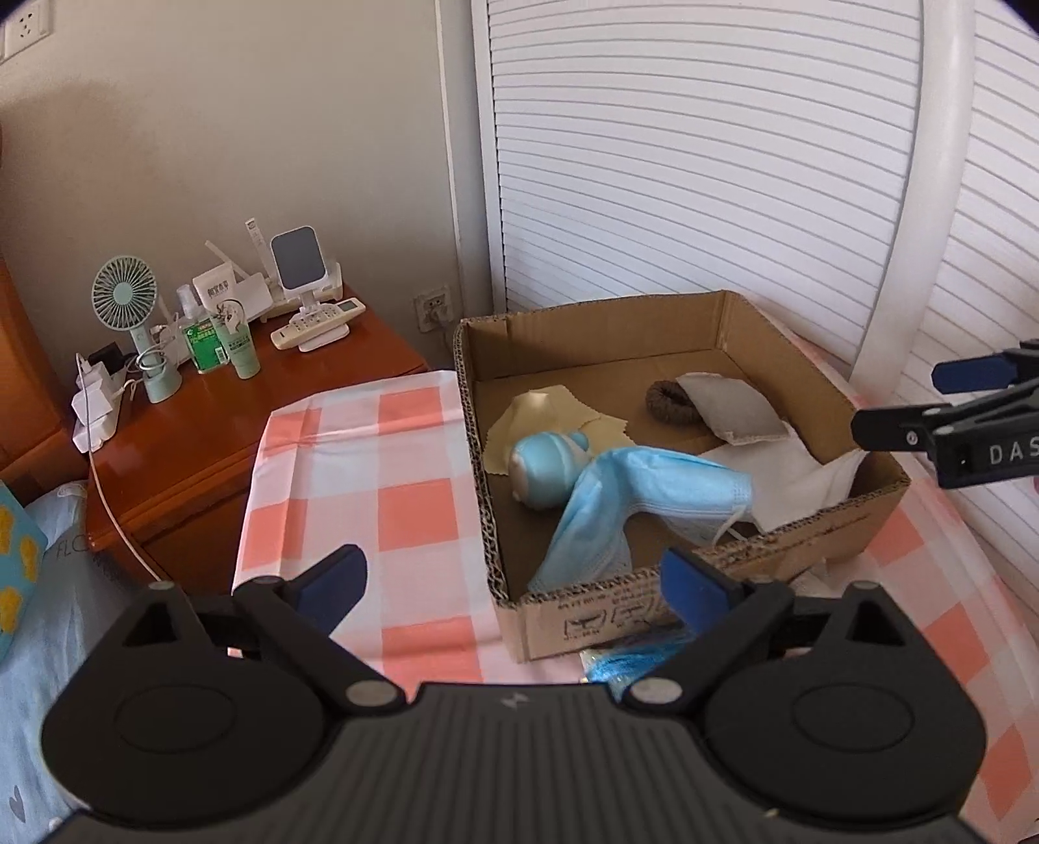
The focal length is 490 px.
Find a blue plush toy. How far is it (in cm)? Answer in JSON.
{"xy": [543, 468], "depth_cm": 27.0}
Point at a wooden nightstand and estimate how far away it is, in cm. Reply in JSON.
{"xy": [215, 403], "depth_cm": 52.9}
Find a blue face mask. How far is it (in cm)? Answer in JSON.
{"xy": [640, 504], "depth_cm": 28.5}
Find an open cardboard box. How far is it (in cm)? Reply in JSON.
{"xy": [812, 546], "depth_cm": 22.5}
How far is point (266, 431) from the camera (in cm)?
40.2
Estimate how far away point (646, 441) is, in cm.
34.5
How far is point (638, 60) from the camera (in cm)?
46.4
